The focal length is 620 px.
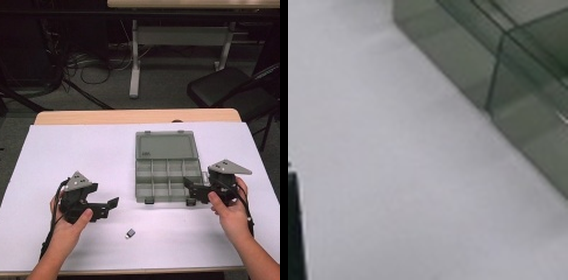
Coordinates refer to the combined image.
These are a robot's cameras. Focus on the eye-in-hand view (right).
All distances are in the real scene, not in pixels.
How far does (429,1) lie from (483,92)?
39 millimetres

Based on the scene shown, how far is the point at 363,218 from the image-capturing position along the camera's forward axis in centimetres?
19.8

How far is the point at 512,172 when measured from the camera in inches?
8.54

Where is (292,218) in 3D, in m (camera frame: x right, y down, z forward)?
(-0.020, 0.012, 0.096)

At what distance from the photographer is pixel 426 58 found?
0.823ft

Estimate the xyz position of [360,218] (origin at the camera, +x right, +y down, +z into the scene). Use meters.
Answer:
(-0.021, 0.025, 0.198)

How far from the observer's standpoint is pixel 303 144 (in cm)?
21.6

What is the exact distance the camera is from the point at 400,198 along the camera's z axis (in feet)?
0.671

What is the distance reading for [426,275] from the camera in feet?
0.611

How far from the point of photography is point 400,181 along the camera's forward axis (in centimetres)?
20.9

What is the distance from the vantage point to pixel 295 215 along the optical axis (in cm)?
9.7

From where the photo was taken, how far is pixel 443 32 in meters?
0.233

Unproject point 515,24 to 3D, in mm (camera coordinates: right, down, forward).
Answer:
(38, -49, 271)
